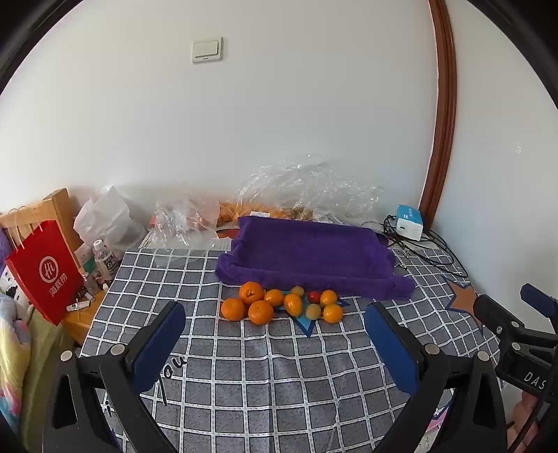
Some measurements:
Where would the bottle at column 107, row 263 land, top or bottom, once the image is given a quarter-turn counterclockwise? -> bottom
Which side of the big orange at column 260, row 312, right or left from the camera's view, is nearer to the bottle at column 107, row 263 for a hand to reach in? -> left
